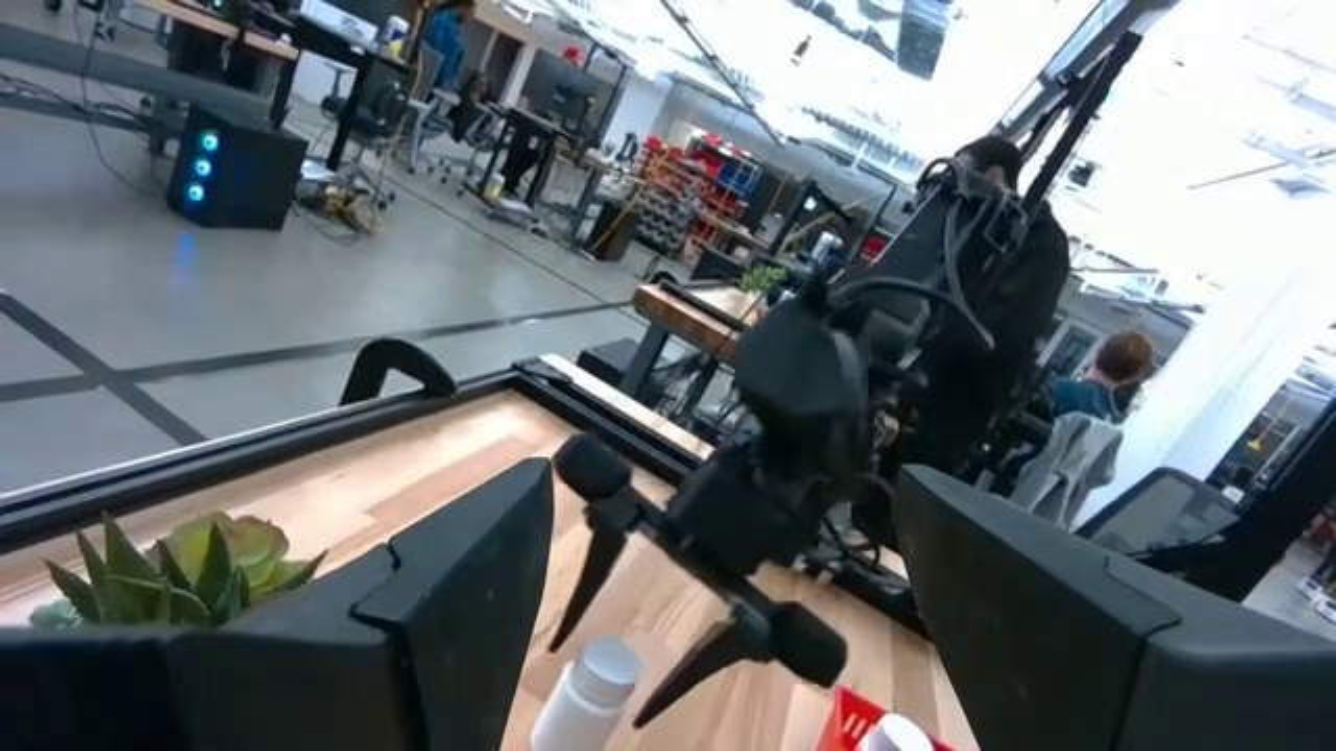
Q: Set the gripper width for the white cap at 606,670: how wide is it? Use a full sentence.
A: To grasp the white cap at 606,670, the gripper must open about 0.032 metres.
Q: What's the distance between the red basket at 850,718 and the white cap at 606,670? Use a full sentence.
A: The 3D distance between the red basket at 850,718 and the white cap at 606,670 comes to 0.197 metres.
